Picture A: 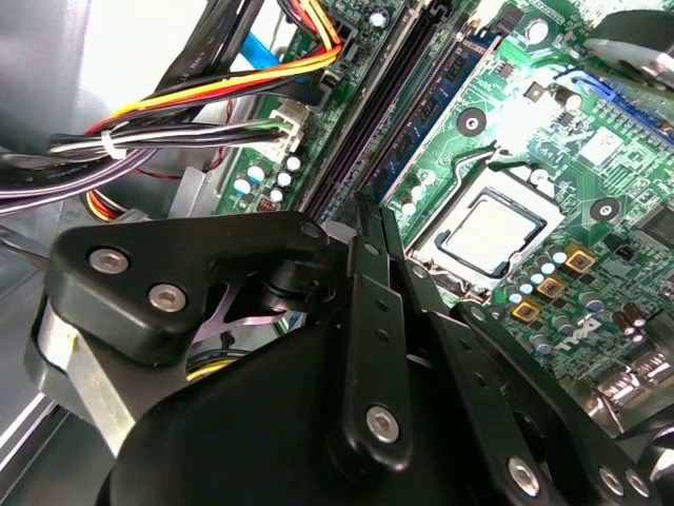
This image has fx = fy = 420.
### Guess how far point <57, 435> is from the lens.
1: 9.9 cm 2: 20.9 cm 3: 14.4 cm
2

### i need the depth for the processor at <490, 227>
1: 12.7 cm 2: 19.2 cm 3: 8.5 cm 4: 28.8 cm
2

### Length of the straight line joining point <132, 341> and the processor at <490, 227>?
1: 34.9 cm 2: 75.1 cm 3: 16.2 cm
3

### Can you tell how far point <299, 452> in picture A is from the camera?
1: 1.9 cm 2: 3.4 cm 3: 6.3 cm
3

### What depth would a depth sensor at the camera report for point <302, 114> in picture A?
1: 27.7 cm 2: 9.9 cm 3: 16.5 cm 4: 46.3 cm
3

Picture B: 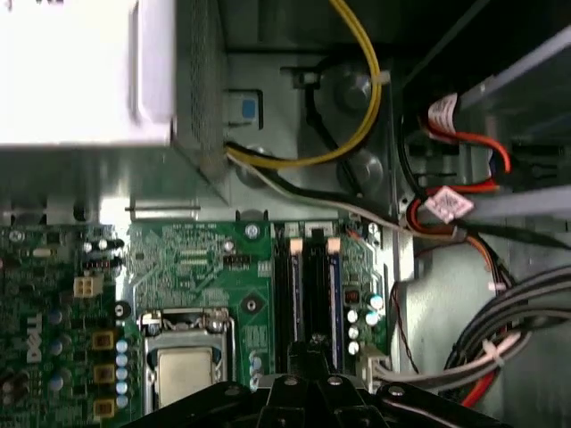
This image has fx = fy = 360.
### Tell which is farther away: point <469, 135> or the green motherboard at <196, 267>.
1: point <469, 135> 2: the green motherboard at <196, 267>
2

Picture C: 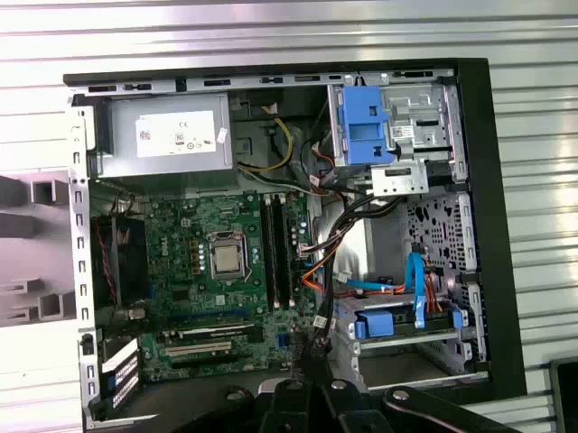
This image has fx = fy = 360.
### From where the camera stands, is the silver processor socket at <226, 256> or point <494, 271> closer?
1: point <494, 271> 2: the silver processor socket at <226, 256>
1

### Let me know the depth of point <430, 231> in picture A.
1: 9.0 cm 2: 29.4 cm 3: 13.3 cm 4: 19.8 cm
4

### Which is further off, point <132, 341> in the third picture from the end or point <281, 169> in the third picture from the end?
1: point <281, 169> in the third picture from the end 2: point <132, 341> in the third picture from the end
1

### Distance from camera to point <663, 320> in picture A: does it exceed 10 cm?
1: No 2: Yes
2

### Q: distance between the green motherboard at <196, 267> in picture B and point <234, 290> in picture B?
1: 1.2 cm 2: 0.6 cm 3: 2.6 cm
3

